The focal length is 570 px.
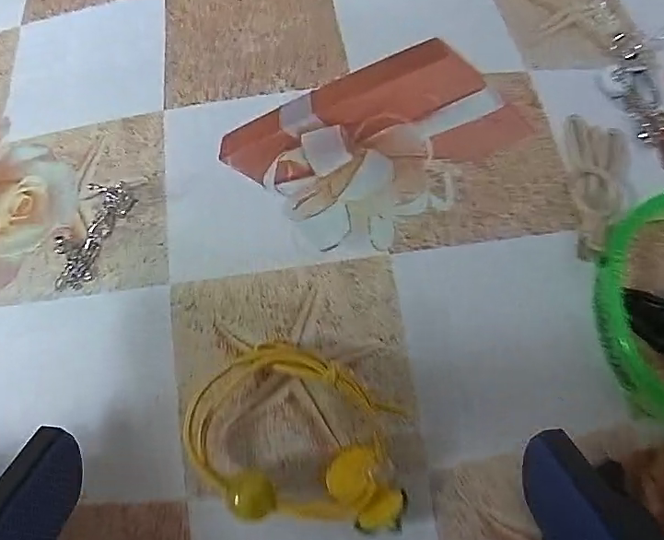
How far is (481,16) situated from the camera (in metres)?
0.204

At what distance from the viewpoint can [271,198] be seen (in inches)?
6.93

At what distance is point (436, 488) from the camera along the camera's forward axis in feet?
0.482

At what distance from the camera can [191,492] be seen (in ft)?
0.478

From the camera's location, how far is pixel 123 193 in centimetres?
17.6

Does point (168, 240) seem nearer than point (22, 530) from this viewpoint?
No

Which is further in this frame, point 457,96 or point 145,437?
point 457,96

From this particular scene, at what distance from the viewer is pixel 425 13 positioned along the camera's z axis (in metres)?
0.203

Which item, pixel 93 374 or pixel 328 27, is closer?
pixel 93 374

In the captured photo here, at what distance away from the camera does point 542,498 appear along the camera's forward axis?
0.341 feet

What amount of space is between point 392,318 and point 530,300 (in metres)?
0.043

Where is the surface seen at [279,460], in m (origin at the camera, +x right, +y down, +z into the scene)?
(-0.014, 0.052, 0.149)

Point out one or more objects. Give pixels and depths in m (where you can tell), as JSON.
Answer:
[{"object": "yellow cord bracelet", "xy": [295, 455]}, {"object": "desk", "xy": [258, 31], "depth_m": 0.200}]

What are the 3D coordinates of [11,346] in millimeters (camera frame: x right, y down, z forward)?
(-101, 24, 159)

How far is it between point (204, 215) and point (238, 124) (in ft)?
0.114

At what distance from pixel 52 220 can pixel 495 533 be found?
0.169m

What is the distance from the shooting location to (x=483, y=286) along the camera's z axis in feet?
0.547

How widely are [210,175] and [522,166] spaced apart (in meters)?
0.103
